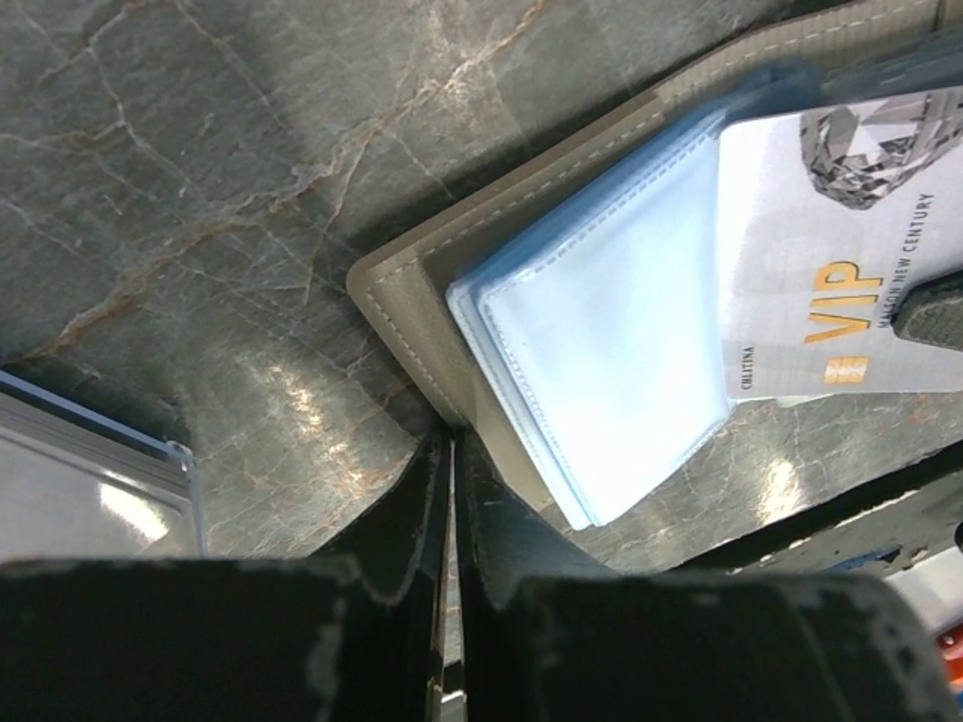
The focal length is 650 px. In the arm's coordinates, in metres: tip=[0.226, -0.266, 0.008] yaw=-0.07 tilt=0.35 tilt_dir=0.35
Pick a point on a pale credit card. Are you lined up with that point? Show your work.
Pale credit card: pixel (882, 191)
Spot straight below the gripper: (449, 437)
Error right in the image: about 0.072 m
Error up in the image: about 0.061 m
Image right, in the arm's axes = (cos(yaw), sin(yaw)) = (cos(-0.07), sin(-0.07)) = (0.998, -0.070)
Image up, in the arm's axes = (-sin(yaw), cos(yaw)) = (0.070, 0.998)
Move = error right * image right + error up * image up = 0.072 * (0.998, -0.070) + 0.061 * (0.070, 0.998) = (0.076, 0.056) m
New position = tip + move = (0.226, -0.266) + (0.076, 0.056) = (0.302, -0.210) m
Length of the move = sqrt(0.076^2 + 0.056^2) = 0.094 m
Lined up (within 0.02 m)? 0.094 >= 0.02, so no
